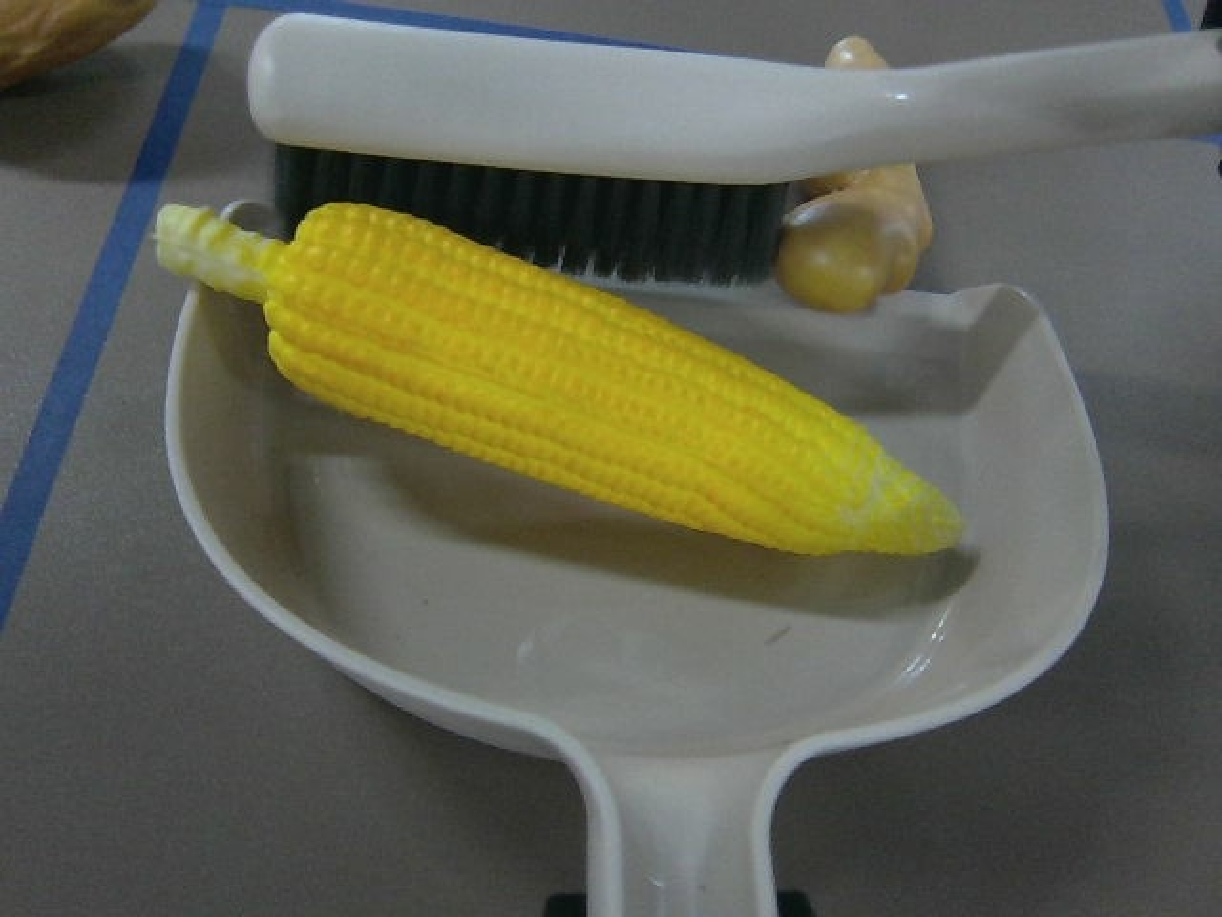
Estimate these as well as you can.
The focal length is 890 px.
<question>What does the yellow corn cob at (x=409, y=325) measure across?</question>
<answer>Roughly 47 mm.</answer>
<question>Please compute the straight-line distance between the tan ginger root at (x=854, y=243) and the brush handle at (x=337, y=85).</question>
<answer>Roughly 151 mm.</answer>
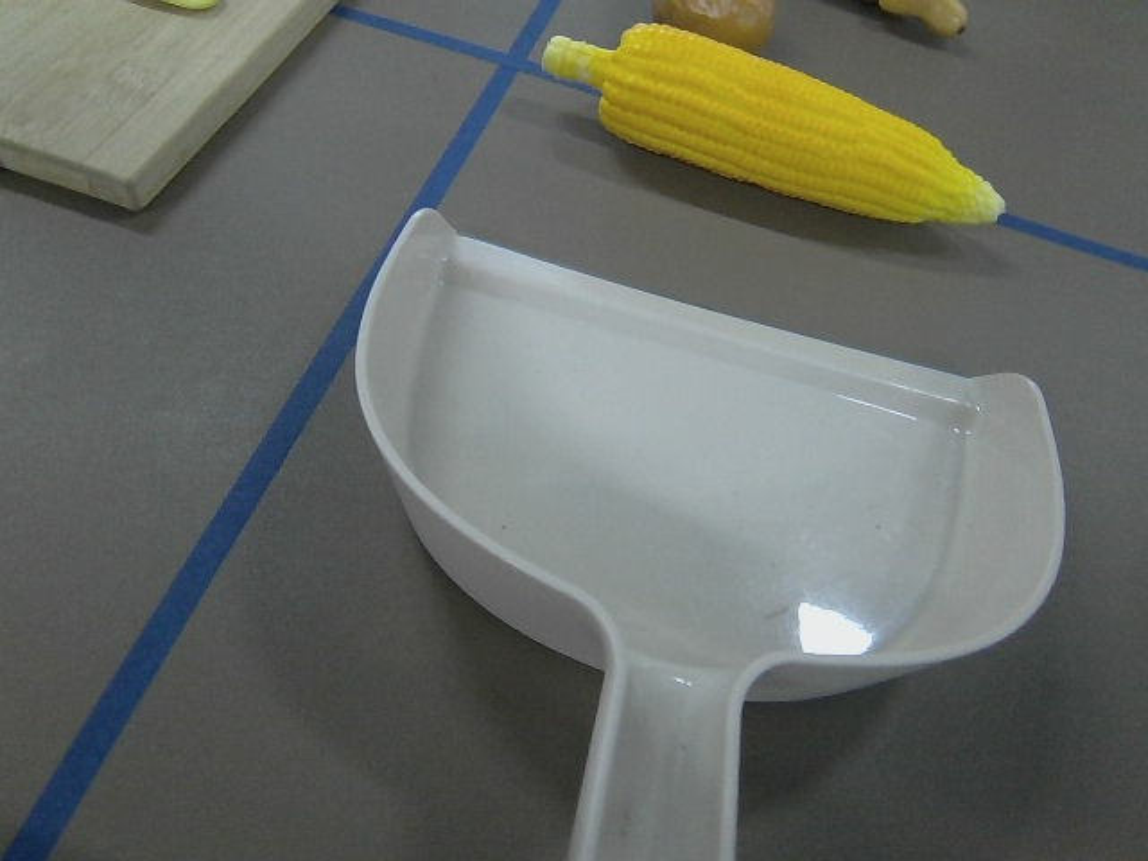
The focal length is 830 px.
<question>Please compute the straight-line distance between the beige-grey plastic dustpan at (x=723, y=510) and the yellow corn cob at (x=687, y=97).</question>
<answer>Roughly 180 mm.</answer>
